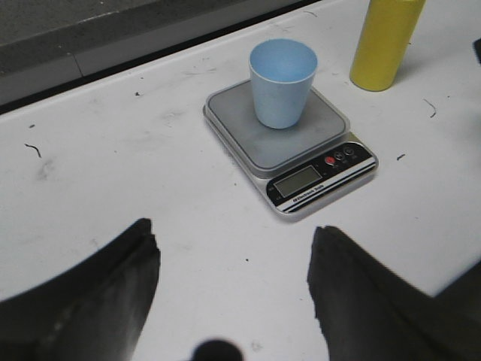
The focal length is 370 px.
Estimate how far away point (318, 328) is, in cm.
34.7
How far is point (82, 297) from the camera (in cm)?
7.2
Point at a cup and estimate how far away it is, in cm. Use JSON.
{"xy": [282, 64], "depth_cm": 43.9}
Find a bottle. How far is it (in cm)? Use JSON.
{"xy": [391, 19], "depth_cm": 45.6}
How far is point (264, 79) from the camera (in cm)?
38.2
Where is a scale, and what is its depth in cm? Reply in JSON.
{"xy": [303, 165], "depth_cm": 43.6}
